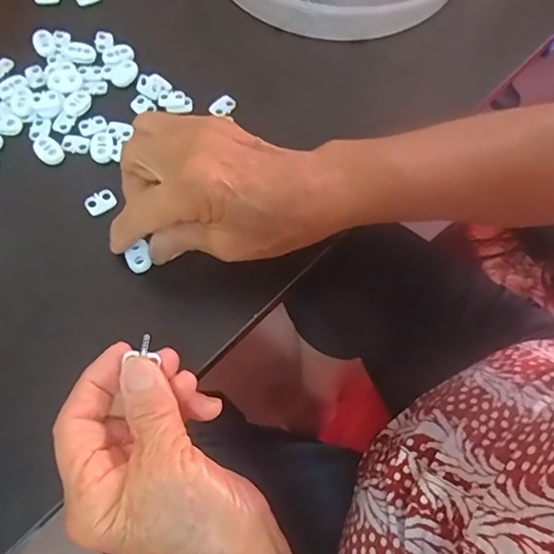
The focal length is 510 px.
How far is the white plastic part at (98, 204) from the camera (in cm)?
32.5
